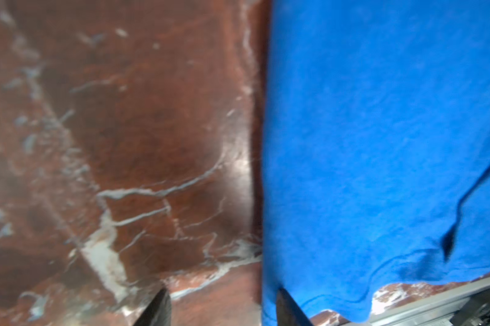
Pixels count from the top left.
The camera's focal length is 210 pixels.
If I wanted my jaws lined up with the blue cloth at pixel (x=390, y=151), how far would I slide sideways? right by 6.7cm
In image space from the wrist cam, does the gripper go up or down toward the blue cloth at pixel (x=390, y=151)? up
How much does the wrist need to advance for the fingertips to be even with the blue cloth at pixel (x=390, y=151)? 1.5cm
